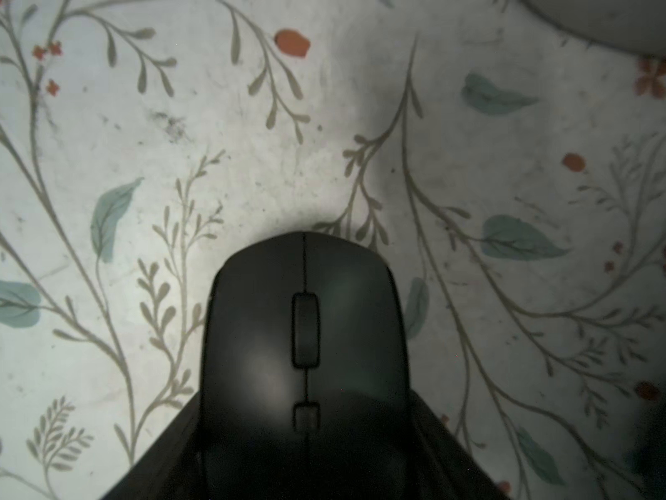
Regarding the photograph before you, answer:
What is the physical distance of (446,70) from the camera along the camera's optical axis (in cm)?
9.1

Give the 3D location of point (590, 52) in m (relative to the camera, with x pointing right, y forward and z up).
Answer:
(0.080, 0.095, 0.058)

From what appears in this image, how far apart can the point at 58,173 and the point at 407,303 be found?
12.0 cm

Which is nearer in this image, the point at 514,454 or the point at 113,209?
the point at 113,209

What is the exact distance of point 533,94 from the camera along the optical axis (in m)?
0.094

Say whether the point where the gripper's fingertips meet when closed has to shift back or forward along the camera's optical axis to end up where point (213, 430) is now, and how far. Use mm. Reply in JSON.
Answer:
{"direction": "back", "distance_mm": 28}

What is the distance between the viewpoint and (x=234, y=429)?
6.6cm

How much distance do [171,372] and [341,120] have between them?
96mm

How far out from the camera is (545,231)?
0.100m

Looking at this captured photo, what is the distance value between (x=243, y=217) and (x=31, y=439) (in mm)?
103

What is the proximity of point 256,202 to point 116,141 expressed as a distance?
4.7cm

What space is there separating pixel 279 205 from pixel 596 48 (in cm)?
11.0

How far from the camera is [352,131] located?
0.294ft

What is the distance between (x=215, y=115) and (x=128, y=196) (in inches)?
1.46

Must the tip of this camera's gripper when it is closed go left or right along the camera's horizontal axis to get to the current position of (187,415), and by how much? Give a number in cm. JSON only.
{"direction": "left", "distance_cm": 3.3}

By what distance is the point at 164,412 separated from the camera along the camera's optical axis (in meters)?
0.093

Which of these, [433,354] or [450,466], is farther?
[433,354]

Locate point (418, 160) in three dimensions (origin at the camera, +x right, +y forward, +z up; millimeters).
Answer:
(27, 93, 27)

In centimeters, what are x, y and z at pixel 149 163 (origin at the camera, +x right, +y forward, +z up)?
(-5.9, 8.4, 2.6)

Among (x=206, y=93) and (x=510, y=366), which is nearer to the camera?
(x=206, y=93)

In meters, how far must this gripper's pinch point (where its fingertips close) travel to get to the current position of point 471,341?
0.059

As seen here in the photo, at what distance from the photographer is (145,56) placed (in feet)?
0.264

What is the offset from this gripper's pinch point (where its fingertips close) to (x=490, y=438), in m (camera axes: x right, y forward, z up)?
(0.063, 0.010, -0.013)

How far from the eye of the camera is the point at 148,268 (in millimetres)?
87

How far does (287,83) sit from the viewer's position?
0.086 metres
